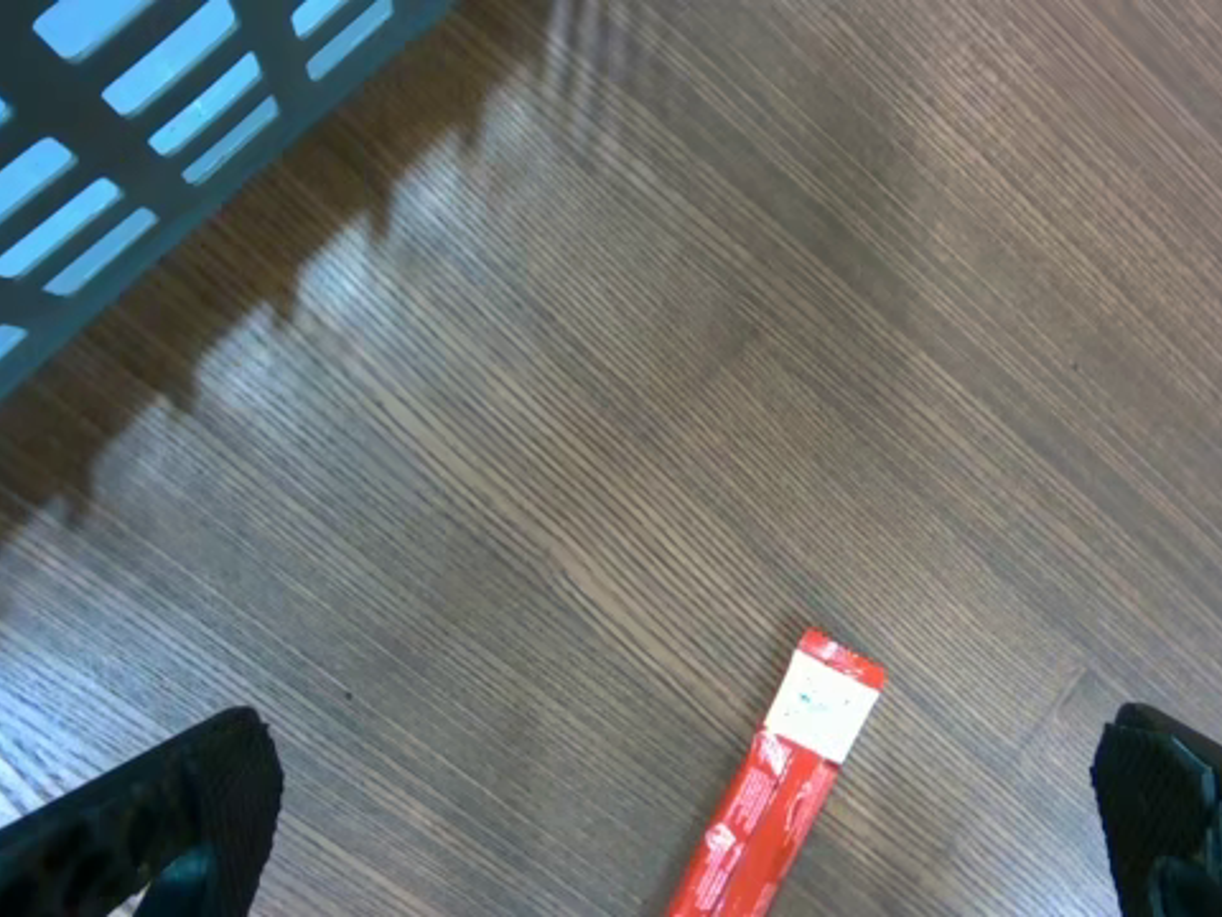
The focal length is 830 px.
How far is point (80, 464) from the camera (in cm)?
22.0
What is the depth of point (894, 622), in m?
0.27
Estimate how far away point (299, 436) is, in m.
0.23
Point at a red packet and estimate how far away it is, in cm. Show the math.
Position in the image: (828, 691)
Opposite edges: (738, 770), (818, 810)
Size in the image = sqrt((818 - 738)**2 + (810 - 770)**2) = 89 px
Physical size ~ 2.8 cm
Distance from the camera = focal length * physical size / size in the image = 830 * 2.8 / 89 = 26.1 cm
